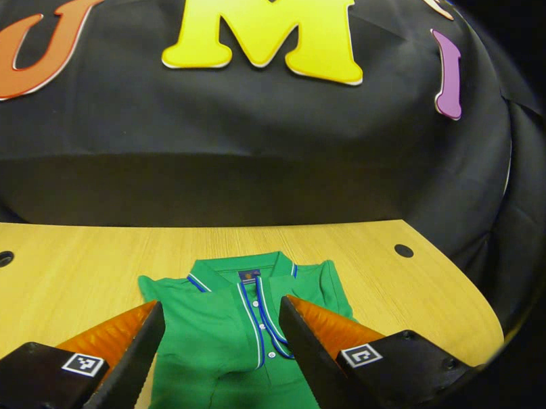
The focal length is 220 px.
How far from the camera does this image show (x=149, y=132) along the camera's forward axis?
0.272 metres

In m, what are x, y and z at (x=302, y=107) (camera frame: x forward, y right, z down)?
(0.322, 0.054, -0.179)

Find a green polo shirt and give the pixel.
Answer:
(226,352)

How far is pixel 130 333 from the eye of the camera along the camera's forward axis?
7.4cm

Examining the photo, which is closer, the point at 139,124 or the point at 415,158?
the point at 139,124

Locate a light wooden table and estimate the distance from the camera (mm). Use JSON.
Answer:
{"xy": [77, 271], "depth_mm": 235}

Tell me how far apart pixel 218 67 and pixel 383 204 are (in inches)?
19.27

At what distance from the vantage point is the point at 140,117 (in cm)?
25.8

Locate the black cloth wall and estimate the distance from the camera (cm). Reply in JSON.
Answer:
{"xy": [226, 142], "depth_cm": 31.2}

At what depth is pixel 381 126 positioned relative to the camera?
0.381 m

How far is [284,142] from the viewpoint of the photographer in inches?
13.58

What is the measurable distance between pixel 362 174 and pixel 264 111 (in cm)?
25.0

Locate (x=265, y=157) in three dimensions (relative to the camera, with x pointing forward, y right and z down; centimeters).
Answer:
(34.8, -1.1, -8.7)

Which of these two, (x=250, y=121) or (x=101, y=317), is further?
(x=250, y=121)

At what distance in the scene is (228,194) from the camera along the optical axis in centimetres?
36.6

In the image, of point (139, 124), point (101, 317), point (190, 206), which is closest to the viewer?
point (101, 317)

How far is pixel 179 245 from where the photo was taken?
0.356 metres

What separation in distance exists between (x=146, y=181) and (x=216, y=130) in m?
0.148

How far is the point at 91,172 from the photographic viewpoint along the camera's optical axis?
0.266m

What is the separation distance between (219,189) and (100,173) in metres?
0.213
